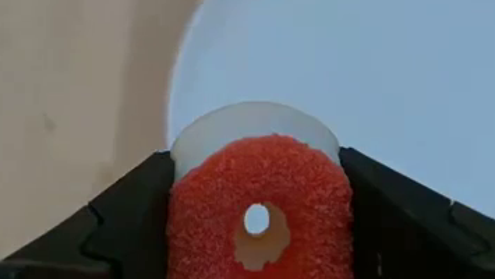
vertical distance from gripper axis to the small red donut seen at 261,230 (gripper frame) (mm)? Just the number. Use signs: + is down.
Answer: 4
